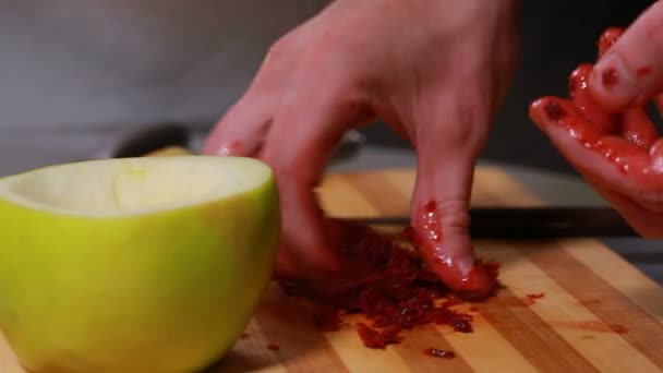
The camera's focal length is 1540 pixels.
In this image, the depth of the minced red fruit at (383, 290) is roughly 54.9 centimeters.
